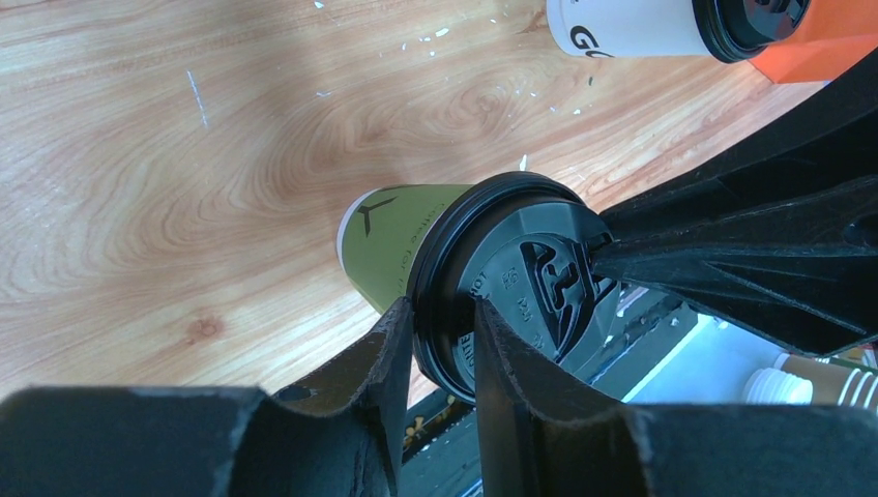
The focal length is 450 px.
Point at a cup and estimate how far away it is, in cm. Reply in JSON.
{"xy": [727, 30], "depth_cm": 21.2}
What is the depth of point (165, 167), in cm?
18.8
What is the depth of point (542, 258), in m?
0.161
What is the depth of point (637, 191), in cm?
39.1
